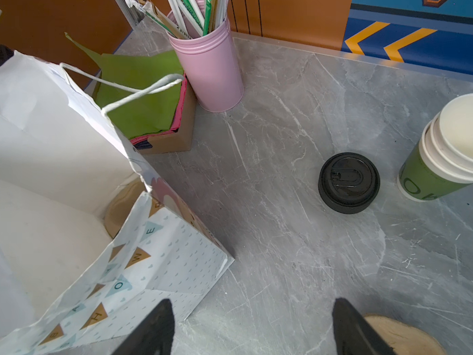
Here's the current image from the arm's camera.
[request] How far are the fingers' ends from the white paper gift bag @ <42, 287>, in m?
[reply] around 0.199m
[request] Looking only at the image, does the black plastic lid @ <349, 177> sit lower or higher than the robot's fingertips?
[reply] higher
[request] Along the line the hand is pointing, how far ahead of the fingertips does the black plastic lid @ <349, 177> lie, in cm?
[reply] around 24.9cm
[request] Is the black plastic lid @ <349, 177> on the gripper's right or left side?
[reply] right
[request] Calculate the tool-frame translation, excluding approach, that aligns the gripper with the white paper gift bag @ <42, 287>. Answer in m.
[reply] left 0.172m and down 0.072m
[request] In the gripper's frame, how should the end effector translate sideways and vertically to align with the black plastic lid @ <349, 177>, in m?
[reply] right 0.152m and down 0.066m
